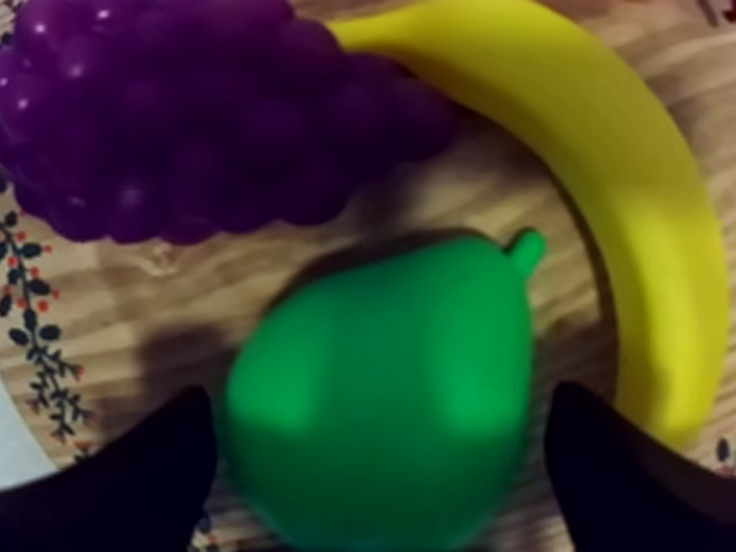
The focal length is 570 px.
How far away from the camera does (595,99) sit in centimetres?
11.4

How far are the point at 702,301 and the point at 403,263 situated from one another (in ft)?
0.229

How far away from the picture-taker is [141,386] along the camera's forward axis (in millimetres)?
145

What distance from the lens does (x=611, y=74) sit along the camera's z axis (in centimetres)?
11.2

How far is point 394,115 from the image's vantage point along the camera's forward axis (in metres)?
0.112

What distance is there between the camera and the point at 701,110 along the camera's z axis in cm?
14.2

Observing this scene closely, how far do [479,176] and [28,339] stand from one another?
13.4 centimetres

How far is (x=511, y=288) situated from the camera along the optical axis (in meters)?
0.126

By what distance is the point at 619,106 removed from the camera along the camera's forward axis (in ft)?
0.369

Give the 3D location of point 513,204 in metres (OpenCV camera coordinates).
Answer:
(0.038, -0.019, 0.145)

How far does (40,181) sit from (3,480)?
0.373 feet

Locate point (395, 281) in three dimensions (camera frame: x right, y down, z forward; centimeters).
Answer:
(0.6, 0.1, 11.9)

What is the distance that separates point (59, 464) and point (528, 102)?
159mm

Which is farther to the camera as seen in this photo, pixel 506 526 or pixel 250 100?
pixel 506 526

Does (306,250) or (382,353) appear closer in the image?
(382,353)

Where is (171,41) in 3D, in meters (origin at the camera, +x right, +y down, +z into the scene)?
(-0.039, -0.045, 0.100)

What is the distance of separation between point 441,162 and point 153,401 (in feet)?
0.329

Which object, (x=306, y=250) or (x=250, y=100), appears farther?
(x=306, y=250)

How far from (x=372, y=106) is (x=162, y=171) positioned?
1.73 inches

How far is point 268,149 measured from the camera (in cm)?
10.8

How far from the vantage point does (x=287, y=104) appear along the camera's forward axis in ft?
0.349
